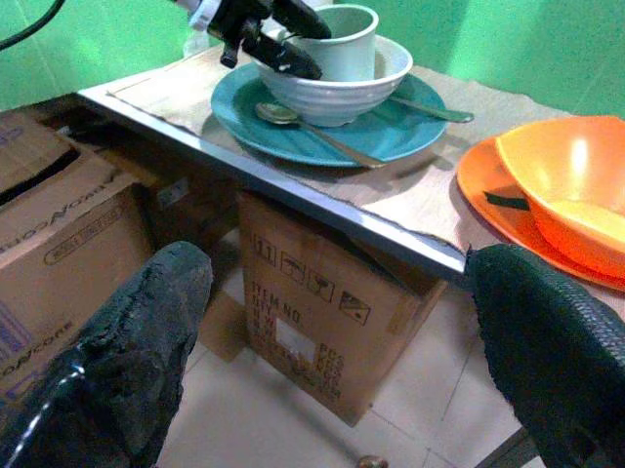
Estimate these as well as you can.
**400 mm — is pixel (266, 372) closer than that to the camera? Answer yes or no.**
No

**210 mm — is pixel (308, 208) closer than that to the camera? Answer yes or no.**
No

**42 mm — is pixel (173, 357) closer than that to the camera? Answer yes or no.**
No

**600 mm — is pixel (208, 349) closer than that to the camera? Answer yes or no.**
No

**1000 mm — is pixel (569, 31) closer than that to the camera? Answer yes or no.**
Yes

